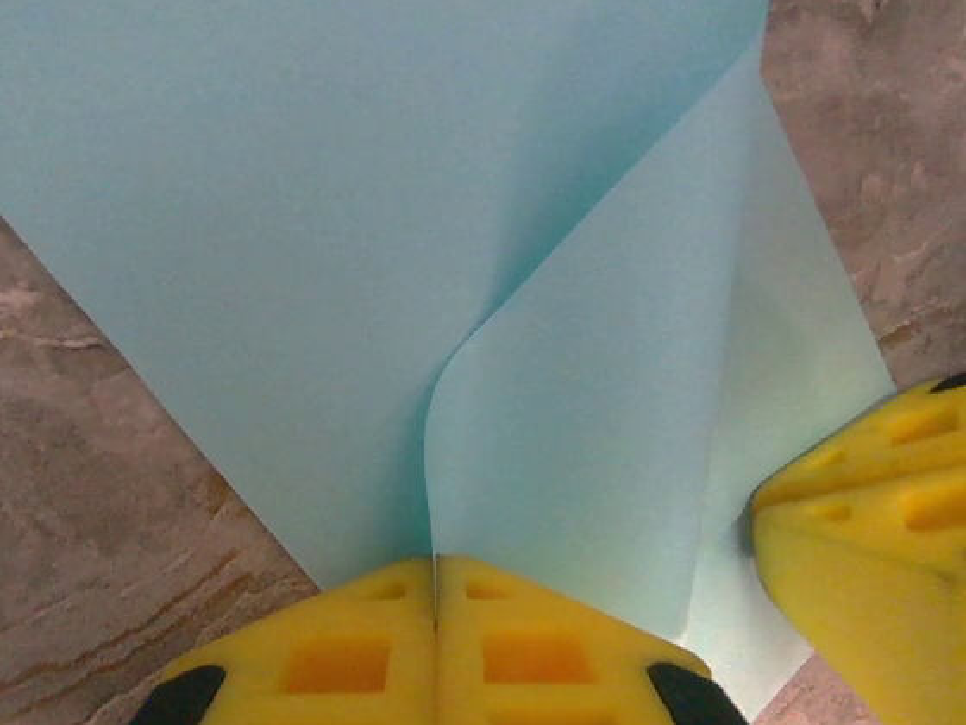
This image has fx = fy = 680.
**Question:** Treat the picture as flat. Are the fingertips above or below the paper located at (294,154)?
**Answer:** below

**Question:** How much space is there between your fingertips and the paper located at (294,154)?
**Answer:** approximately 2.4 inches

